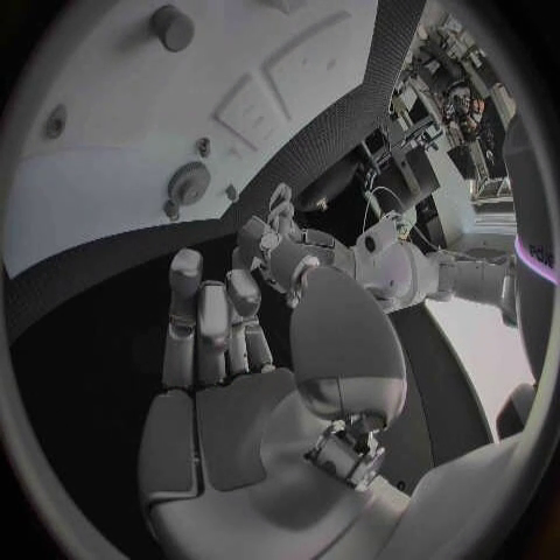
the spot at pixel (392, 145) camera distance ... 77.8 centimeters
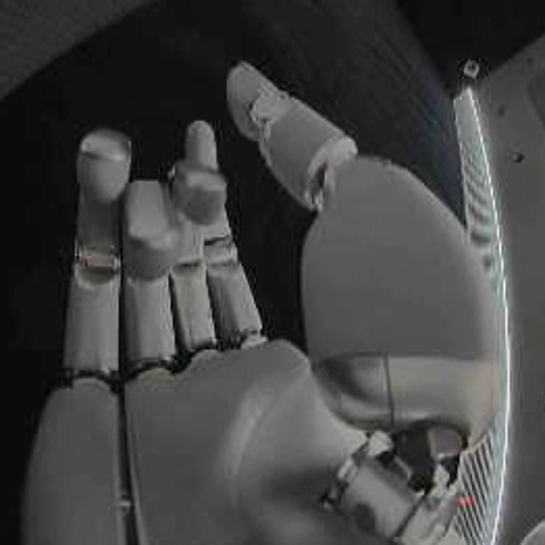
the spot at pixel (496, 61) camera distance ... 209.3 centimeters
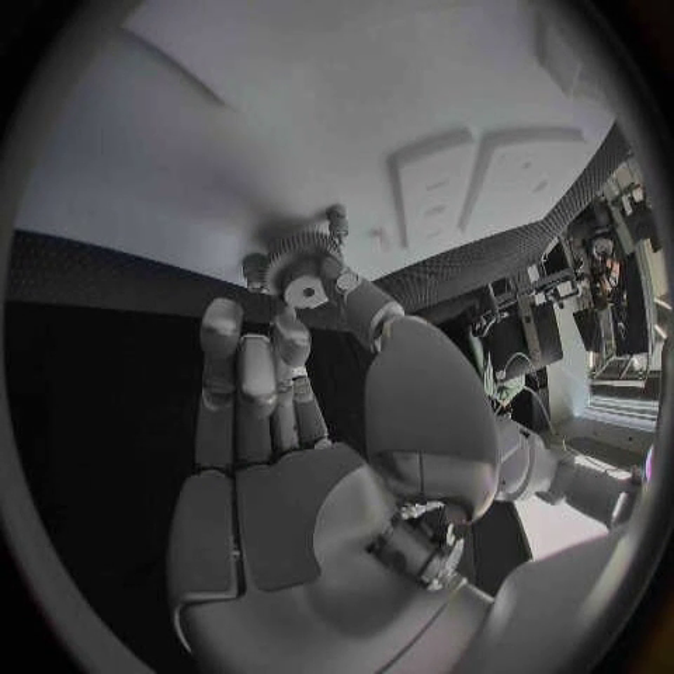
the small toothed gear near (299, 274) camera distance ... 11.9 centimeters
